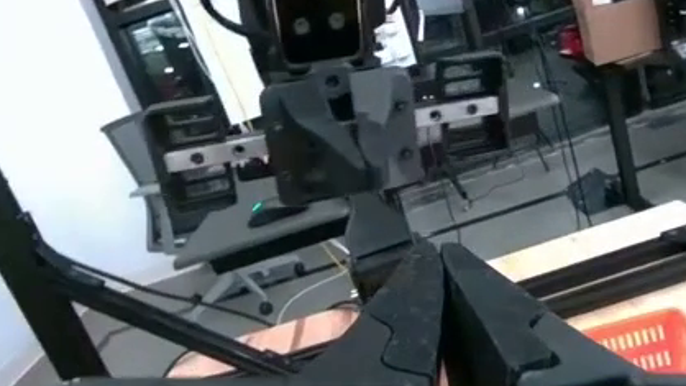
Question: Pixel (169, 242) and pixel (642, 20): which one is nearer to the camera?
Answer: pixel (642, 20)

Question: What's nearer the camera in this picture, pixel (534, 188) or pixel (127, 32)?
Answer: pixel (534, 188)

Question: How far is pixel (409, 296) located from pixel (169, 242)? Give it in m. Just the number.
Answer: 2.79

